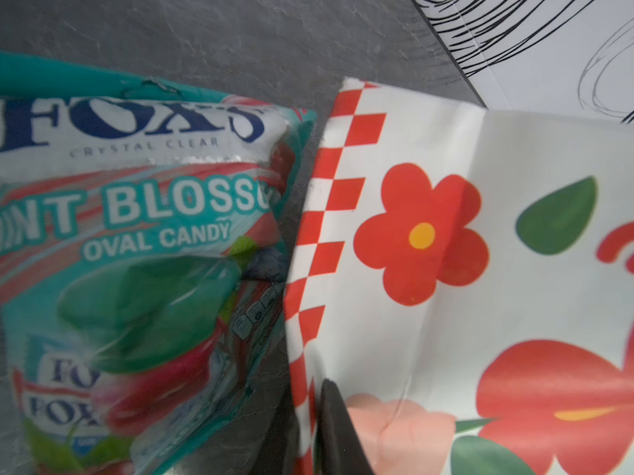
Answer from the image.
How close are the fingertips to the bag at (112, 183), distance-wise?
~9 cm
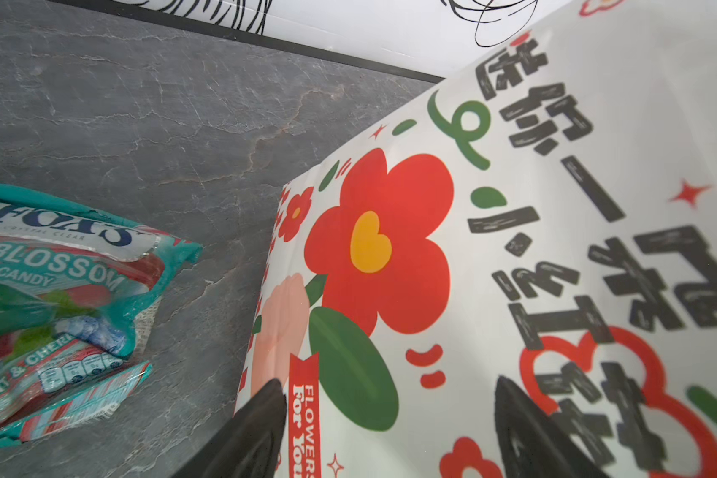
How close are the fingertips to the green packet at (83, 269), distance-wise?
~19 cm
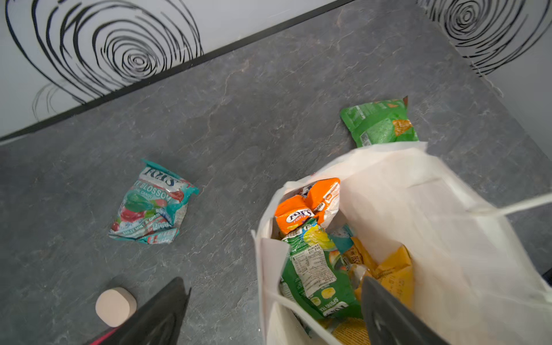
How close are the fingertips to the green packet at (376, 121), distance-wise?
~37 cm
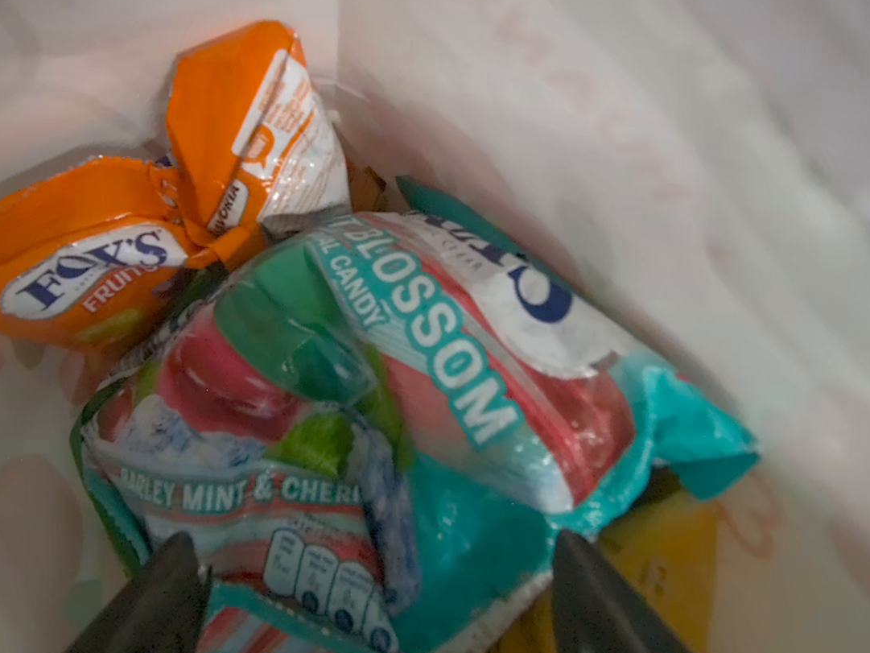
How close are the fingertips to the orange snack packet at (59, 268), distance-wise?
~9 cm
